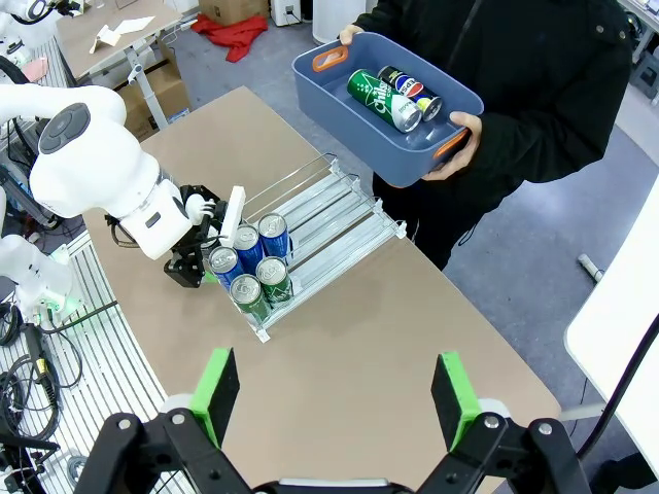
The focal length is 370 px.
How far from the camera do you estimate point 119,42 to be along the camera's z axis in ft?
4.398

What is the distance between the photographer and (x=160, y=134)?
0.946m

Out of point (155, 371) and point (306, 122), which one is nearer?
point (155, 371)

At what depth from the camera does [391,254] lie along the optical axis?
0.774 metres

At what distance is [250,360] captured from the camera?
679 mm

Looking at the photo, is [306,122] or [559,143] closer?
[559,143]

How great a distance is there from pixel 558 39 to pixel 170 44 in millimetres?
3125

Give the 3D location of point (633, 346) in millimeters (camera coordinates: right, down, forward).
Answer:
(745, 222, 665)

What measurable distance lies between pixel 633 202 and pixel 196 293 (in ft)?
8.883

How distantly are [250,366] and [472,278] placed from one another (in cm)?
135.8

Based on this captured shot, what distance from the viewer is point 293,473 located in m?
0.586

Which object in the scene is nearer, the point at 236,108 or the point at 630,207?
the point at 236,108

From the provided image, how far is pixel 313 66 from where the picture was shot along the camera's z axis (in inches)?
23.55

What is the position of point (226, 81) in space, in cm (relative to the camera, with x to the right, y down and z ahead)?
(-71.0, -120.8, 232.6)

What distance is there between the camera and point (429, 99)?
56.7cm

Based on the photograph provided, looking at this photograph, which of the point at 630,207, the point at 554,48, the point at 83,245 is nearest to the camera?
the point at 554,48

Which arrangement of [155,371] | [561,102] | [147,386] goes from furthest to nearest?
[147,386] → [155,371] → [561,102]

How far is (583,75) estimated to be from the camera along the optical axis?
45.6 centimetres

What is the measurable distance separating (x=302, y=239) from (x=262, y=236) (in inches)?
6.09

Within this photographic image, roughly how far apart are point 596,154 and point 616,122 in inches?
108.67

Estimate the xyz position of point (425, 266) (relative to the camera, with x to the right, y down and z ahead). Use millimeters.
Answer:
(205, 22, 761)

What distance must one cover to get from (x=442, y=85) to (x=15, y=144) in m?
2.312

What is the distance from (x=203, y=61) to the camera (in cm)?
245.1
